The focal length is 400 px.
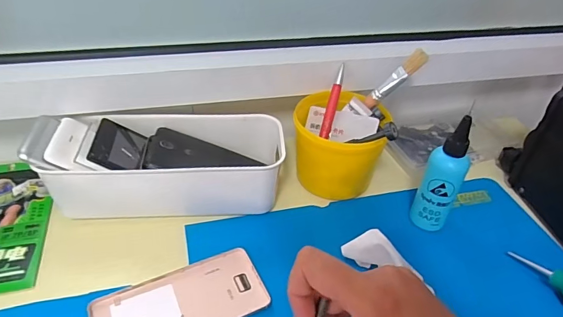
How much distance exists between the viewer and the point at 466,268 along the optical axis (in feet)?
1.395

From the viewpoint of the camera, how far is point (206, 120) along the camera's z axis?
47.2cm

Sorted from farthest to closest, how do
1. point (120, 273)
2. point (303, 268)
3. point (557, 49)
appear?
point (557, 49)
point (120, 273)
point (303, 268)

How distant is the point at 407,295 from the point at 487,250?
25.3cm

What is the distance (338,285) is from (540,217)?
0.354 m

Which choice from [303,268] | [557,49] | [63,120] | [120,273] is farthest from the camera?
[557,49]

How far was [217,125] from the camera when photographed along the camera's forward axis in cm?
46.7

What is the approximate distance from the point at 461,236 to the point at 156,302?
0.327 meters

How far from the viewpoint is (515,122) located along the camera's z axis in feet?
1.906

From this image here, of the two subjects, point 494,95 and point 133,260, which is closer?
point 133,260

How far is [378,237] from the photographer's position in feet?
1.309

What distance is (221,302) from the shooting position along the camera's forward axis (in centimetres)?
36.4

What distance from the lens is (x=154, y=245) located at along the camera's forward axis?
1.356 feet

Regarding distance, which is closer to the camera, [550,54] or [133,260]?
[133,260]

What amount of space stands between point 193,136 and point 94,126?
4.14 inches

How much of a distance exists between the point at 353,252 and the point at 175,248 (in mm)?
181

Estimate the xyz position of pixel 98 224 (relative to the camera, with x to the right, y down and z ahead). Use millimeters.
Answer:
(-197, 71, 431)

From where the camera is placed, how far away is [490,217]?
459mm

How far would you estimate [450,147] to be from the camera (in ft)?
1.284

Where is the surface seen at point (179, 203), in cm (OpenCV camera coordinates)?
(-11.1, 4.9, 43.7)

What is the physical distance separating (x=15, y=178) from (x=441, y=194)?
48.2 cm

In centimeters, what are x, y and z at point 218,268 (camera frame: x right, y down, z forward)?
(-6.1, 10.7, 38.9)

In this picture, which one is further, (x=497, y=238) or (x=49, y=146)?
(x=497, y=238)
